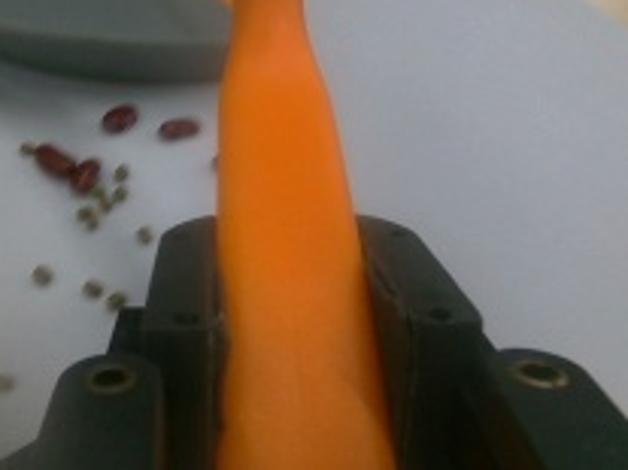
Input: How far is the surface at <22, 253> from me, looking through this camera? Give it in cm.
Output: Approx. 18.6 cm.
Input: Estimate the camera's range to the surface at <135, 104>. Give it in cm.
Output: Approx. 23.9 cm.
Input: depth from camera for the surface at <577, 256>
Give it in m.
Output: Approx. 0.245 m.
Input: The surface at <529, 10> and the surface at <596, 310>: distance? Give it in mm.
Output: Approx. 190 mm.
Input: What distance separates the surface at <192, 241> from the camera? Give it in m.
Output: Approx. 0.099 m.
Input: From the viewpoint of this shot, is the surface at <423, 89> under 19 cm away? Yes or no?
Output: No.
